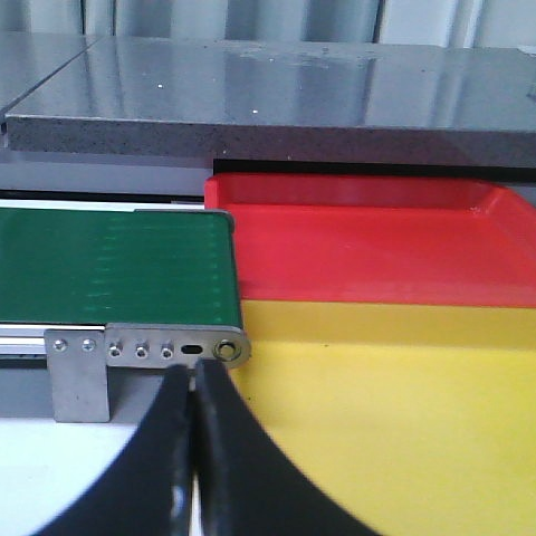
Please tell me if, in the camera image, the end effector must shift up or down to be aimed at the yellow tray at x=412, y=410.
The answer is down.
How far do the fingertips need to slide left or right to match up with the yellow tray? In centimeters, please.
Probably 13 cm right.
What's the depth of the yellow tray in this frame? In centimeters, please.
Approximately 34 cm.
